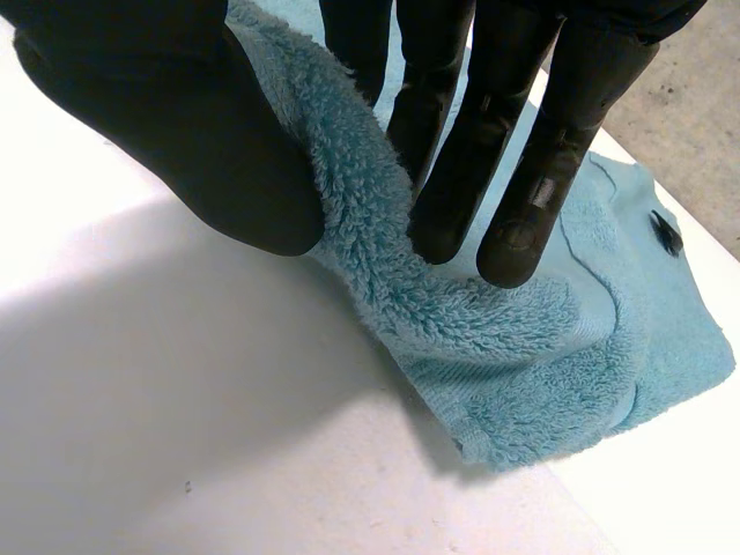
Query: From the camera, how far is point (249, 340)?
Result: The scene depth at point (249, 340) is 0.194 m.
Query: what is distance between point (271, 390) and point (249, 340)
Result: distance from point (271, 390) to point (249, 340) is roughly 0.023 m
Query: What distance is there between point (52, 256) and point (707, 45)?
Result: Measured in 3D, the distance from point (52, 256) to point (707, 45) is 0.651 m.
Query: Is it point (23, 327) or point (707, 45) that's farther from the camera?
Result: Between point (23, 327) and point (707, 45), the one lying at greater depth is point (707, 45).
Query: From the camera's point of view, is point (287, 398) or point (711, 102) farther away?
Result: In this photo, of point (711, 102) and point (287, 398), the more distant one is point (711, 102).
